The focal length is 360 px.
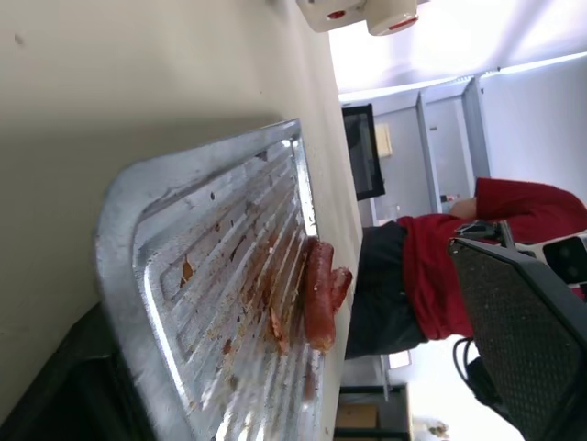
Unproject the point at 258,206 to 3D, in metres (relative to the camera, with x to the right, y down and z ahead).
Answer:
(-0.015, -0.007, 0.153)

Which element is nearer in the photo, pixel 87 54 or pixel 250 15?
pixel 87 54

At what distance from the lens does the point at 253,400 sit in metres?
0.127

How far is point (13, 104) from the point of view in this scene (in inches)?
2.44

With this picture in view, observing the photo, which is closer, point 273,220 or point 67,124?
point 67,124

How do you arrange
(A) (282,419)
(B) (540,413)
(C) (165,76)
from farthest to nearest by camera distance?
(A) (282,419) > (C) (165,76) > (B) (540,413)

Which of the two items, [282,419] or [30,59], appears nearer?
[30,59]

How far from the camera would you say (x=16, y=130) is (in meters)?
0.062

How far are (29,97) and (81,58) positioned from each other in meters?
0.018

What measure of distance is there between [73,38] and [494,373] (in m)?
0.116

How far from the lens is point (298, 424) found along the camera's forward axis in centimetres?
17.5

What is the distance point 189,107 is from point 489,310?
102 mm

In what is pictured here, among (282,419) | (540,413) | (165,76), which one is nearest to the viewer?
(540,413)

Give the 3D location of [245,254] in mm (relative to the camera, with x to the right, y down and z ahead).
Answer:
(-18, 12, 133)

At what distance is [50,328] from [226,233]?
2.27 inches

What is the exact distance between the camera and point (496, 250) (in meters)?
0.079

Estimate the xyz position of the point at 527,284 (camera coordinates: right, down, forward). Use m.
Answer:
(0.044, 0.012, 0.067)

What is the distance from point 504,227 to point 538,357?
0.323 meters

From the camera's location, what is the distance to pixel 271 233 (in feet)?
0.545

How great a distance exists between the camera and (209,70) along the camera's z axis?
13.6 cm

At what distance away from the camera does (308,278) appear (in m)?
0.216

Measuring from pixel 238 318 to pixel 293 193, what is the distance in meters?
0.113

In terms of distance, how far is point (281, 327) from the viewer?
166 mm
